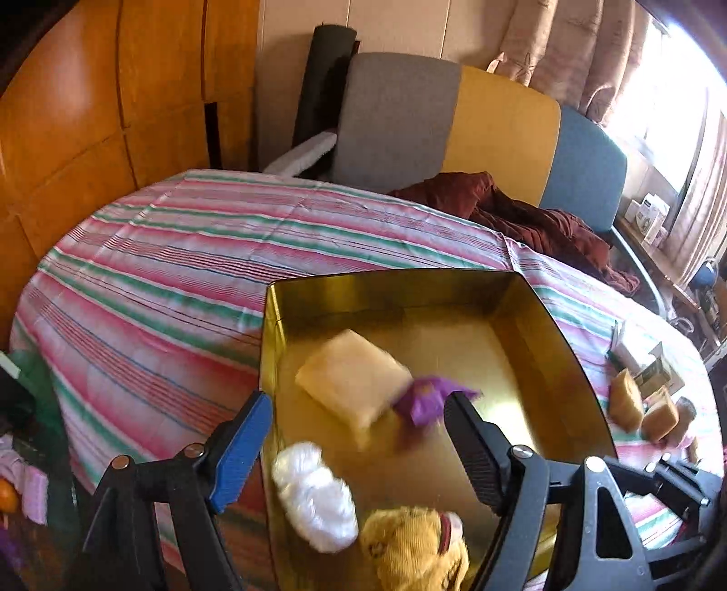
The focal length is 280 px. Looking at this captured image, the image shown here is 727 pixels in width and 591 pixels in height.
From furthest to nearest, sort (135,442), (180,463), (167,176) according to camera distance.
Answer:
(167,176) > (135,442) > (180,463)

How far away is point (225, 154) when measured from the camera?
90.6 centimetres

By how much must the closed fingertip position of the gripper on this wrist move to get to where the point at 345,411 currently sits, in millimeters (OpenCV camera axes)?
(-8, 31, 59)

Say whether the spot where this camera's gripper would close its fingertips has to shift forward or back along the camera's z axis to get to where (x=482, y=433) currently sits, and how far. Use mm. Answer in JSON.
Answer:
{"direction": "back", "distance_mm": 48}

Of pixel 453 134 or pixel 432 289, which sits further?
pixel 453 134

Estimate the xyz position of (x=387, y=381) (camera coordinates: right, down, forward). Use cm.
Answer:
(2.3, 4.7, 20.2)

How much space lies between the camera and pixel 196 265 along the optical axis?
32.1cm

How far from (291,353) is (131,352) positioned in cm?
18.4

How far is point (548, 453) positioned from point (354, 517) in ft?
0.642

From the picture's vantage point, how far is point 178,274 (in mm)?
307

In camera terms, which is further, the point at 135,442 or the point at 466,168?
the point at 466,168

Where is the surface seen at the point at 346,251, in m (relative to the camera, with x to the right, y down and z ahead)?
(-0.015, -0.085, 0.355)

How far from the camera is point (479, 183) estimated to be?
0.517m

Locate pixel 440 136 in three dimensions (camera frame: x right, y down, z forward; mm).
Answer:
(274, -592, 747)

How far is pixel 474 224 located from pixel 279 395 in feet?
1.393

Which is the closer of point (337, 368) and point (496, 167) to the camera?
point (337, 368)

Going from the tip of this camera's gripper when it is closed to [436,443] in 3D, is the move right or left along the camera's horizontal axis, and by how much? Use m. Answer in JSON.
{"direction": "right", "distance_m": 0.066}

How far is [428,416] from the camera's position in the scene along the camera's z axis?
18.5 centimetres

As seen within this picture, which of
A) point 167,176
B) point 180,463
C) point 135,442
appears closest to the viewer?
point 180,463

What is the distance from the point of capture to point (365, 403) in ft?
0.624

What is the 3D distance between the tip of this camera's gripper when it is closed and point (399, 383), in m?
0.078

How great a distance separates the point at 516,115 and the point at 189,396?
1.084 metres

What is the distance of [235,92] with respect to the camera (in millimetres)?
795

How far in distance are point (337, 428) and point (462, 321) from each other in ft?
0.583

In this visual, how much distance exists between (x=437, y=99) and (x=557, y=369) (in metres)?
0.887

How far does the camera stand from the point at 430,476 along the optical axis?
18.9 centimetres

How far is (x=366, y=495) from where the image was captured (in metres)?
0.177
